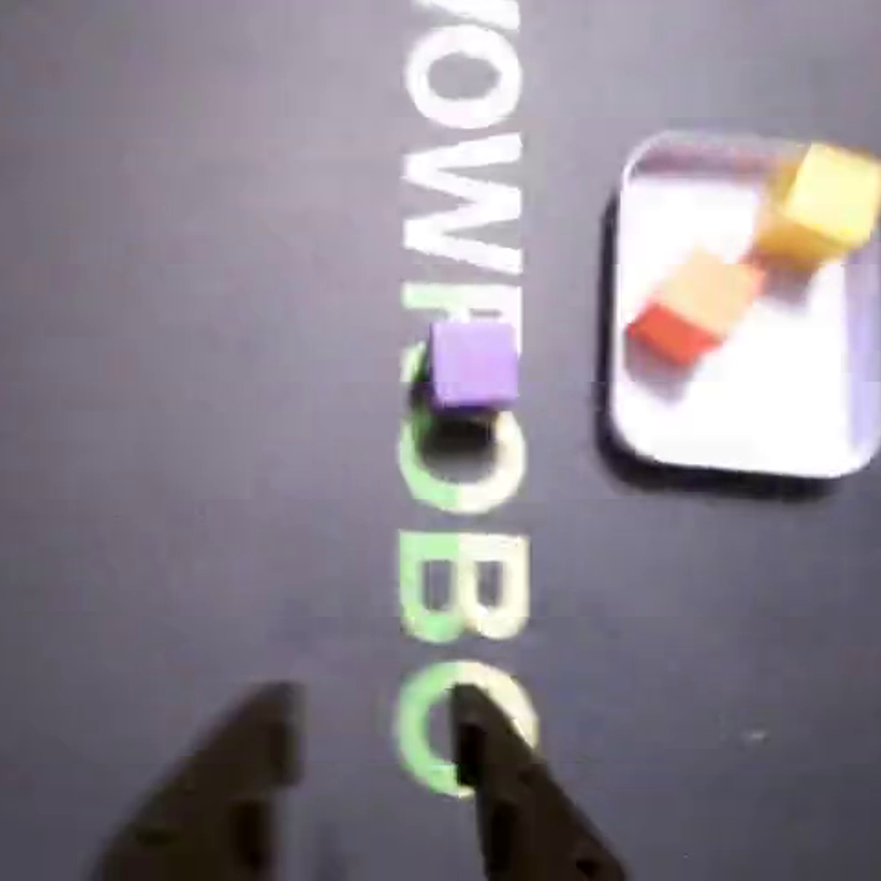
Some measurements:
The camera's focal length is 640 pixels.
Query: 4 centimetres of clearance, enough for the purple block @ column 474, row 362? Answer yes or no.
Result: Yes
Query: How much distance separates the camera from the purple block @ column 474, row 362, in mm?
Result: 215 millimetres
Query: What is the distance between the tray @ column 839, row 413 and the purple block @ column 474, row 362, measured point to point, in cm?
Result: 14.2 centimetres
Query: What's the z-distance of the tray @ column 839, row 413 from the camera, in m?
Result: 0.237 metres
